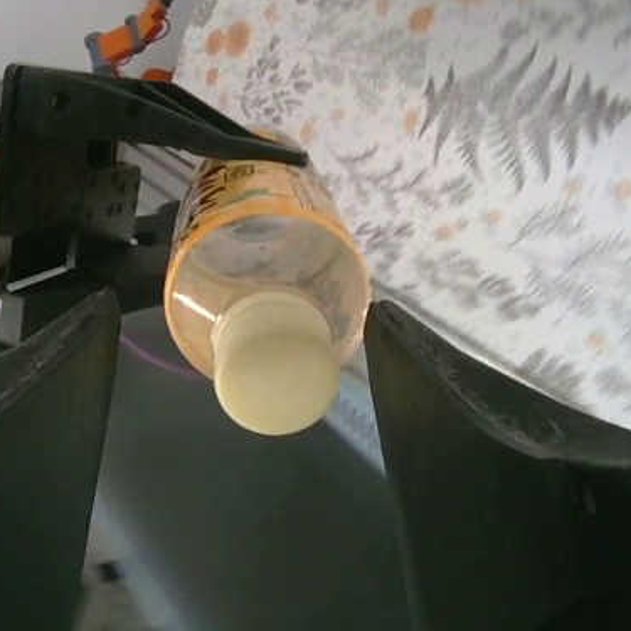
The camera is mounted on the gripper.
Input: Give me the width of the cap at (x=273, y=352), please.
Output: That'd be about 29 mm.
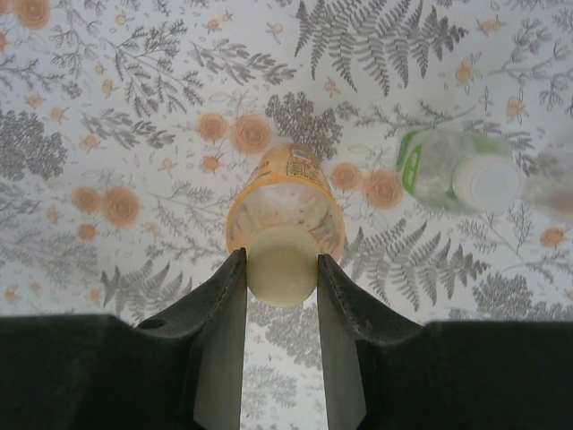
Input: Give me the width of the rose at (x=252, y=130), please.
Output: That'd be about 41 mm.
